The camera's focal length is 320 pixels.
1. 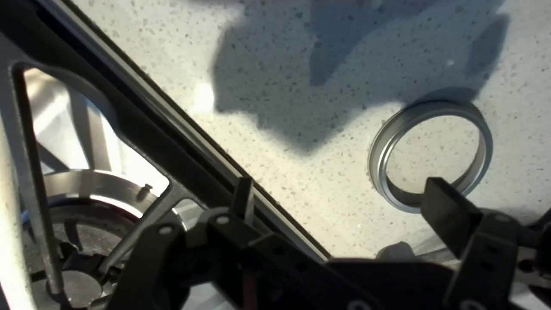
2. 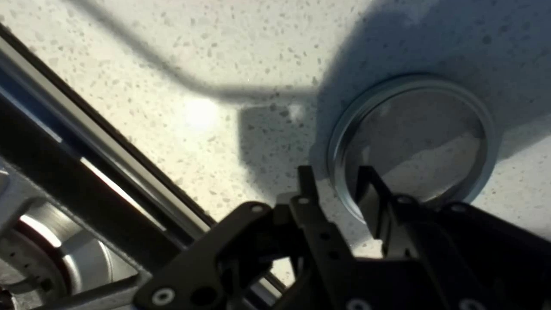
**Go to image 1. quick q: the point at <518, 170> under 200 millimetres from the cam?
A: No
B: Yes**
A

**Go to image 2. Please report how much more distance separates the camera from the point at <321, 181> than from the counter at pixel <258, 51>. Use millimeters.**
27 millimetres

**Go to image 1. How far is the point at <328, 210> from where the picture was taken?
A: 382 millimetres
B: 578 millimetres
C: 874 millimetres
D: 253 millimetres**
D

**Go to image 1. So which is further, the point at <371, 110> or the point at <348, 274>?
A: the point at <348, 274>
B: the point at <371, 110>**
B

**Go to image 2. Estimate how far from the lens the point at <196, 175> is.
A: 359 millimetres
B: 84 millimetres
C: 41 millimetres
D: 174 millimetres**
D

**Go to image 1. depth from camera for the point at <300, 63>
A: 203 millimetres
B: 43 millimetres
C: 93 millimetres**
A

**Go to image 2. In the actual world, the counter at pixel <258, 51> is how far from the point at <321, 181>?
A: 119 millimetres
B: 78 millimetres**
B

